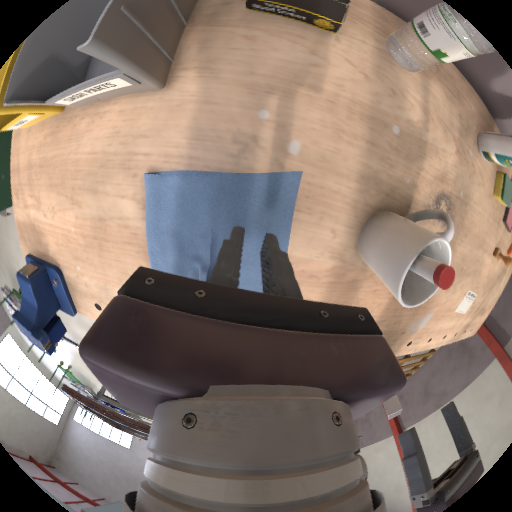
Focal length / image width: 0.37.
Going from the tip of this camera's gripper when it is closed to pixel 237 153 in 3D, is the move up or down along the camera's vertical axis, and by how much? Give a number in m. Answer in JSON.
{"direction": "up", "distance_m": 0.088}

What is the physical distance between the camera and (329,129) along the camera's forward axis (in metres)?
0.16

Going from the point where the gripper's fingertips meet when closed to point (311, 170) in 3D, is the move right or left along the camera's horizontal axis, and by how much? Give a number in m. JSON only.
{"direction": "right", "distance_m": 0.061}

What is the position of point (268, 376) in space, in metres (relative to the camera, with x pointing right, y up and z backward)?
(0.003, -0.032, -0.043)

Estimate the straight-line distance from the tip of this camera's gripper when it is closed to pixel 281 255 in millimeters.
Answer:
51

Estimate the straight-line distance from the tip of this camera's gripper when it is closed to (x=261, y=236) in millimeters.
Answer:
30

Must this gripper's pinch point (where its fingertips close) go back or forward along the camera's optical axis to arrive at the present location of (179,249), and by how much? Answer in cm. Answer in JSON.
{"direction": "forward", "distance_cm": 2.8}

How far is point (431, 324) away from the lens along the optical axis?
32.1cm

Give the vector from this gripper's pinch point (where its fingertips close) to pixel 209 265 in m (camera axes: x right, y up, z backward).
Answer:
(-0.052, -0.026, -0.036)

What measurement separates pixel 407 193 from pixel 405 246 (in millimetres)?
112

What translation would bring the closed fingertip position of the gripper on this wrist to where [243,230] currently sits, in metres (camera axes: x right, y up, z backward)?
(-0.008, 0.009, 0.014)

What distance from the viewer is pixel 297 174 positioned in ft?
0.59

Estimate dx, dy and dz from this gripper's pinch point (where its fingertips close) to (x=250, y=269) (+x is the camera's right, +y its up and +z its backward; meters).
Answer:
(-0.003, -0.031, -0.047)

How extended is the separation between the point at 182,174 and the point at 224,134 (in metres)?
0.06

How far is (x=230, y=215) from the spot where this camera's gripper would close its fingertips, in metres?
0.04

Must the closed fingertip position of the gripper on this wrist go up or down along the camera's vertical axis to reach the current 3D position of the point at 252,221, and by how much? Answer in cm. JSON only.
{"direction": "up", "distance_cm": 2.3}

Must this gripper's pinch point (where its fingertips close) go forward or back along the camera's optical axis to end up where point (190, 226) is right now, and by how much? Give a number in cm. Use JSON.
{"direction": "forward", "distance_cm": 2.0}

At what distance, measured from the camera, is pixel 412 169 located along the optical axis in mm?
171

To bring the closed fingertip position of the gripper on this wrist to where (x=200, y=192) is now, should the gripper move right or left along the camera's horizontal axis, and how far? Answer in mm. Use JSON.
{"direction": "left", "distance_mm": 55}

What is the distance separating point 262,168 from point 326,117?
9.1cm
